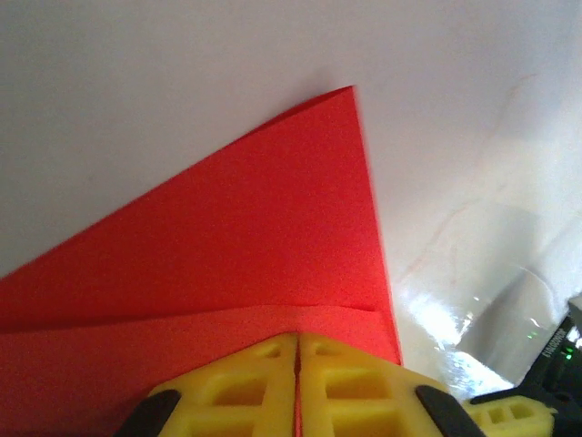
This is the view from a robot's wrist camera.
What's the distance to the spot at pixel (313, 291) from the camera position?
The spot at pixel (313, 291) sits about 0.090 metres away.
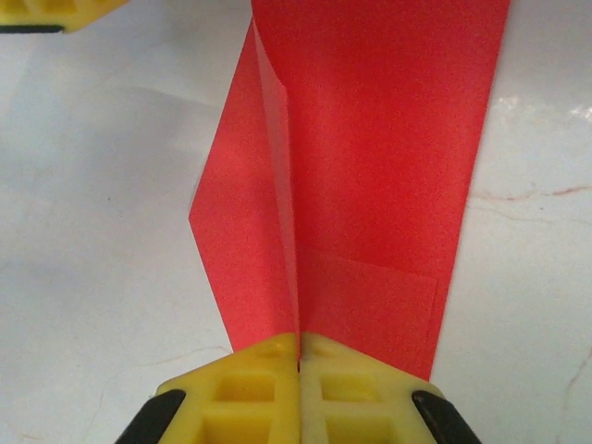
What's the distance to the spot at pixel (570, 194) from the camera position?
The spot at pixel (570, 194) sits about 0.086 metres away.
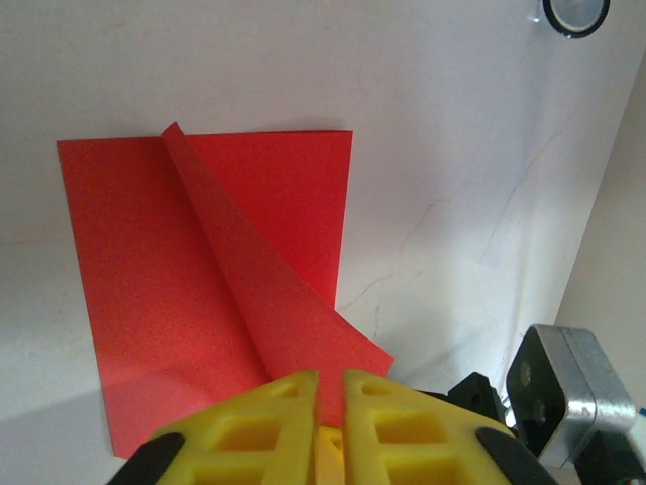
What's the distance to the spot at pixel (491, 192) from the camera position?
The spot at pixel (491, 192) sits about 0.274 metres away.
